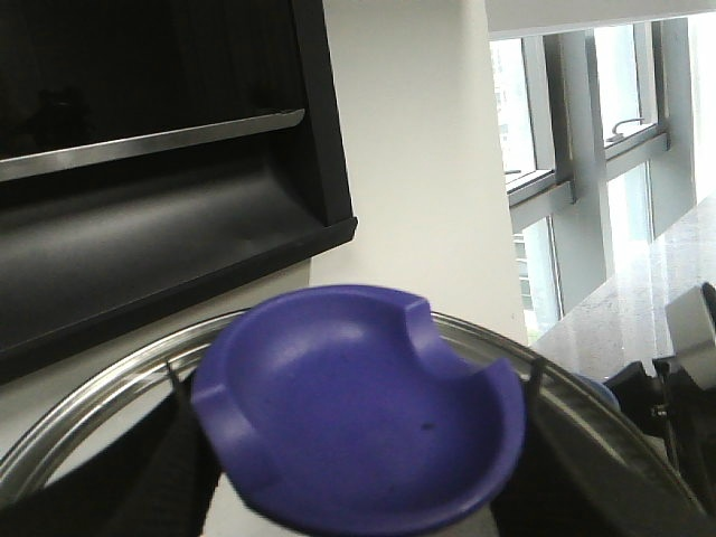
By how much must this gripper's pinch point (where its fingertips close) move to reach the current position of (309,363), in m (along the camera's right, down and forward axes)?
(-0.010, -0.008, 0.002)

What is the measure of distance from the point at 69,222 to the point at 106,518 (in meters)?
0.352

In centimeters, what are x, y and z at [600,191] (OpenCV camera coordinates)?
(77.6, -17.5, 178.4)

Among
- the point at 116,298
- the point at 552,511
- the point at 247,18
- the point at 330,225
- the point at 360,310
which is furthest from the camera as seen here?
the point at 330,225

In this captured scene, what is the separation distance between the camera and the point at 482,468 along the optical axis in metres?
0.098

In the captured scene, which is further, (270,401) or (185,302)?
(185,302)

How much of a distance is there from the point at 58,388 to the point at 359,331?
370 millimetres

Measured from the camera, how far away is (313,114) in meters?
0.478

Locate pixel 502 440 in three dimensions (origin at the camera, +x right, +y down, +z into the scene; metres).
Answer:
(0.026, 0.035, 0.099)

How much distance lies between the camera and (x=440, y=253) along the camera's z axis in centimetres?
74.8

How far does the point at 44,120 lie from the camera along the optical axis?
36.3 cm

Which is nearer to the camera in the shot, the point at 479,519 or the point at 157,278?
the point at 479,519

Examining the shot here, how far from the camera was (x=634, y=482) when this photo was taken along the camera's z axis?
76 mm

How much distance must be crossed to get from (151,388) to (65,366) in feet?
1.215

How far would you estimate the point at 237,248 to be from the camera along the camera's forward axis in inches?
17.87

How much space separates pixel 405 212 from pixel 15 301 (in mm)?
449

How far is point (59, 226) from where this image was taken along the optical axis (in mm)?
376

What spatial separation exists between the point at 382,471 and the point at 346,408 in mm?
14

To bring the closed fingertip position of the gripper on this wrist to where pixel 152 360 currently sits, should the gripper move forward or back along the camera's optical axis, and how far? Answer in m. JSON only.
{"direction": "forward", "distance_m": 0.069}

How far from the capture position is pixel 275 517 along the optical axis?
9.1 cm

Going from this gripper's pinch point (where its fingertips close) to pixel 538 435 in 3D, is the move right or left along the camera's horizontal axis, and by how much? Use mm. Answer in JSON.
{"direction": "right", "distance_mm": 33}

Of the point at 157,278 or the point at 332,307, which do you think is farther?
the point at 157,278

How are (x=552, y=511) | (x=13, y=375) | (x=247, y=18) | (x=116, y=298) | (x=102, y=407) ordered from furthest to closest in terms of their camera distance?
(x=247, y=18) > (x=116, y=298) > (x=13, y=375) > (x=102, y=407) > (x=552, y=511)

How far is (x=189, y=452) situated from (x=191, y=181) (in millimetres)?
380

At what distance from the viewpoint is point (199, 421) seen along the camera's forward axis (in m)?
0.099

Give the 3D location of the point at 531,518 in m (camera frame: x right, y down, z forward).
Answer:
(0.032, 0.050, 0.102)

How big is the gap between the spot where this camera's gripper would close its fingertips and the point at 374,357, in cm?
1.0
